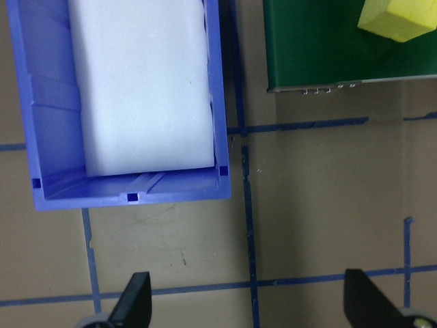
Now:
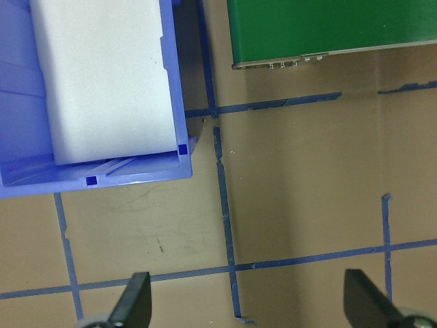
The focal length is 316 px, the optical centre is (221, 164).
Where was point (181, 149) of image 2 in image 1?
[223, 170]
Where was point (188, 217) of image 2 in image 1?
[212, 232]
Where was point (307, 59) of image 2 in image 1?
[340, 86]
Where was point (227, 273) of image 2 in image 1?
[248, 288]
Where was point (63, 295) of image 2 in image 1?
[85, 303]
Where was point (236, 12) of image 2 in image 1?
[275, 38]
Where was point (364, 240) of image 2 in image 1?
[384, 261]
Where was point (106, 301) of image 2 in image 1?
hidden
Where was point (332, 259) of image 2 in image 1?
hidden
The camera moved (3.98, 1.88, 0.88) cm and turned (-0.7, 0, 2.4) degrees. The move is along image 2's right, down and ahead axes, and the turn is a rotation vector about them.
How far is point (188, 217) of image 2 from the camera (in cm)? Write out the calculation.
In image 1: (212, 232)
Lens distortion: small
Corrected for the turn = (212, 232) rotated by (0.7, 0, -2.4) degrees = (215, 228)
Disparity in x = 215 - 188 = 27 px
Pixels from centre = 215 - 221 = -6 px
Depth = (focal length · move right - pixels from centre · move ahead) / disparity = (316 · 3.98 - (-6) · 0.88) / 27 = (1257.68 - (-5.28)) / 27 = 1262.96 / 27 = 46.8 cm
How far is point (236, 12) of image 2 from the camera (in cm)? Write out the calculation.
In image 1: (275, 38)
Lens distortion: small
Corrected for the turn = (275, 38) rotated by (0.7, 0, -2.4) degrees = (270, 31)
Disparity in x = 270 - 236 = 34 px
Pixels from centre = 270 - 221 = 49 px
Depth = (focal length · move right - pixels from centre · move ahead) / disparity = (316 · 3.98 - 49 · 0.88) / 34 = (1257.68 - 43.12) / 34 = 1214.56 / 34 = 35.7 cm
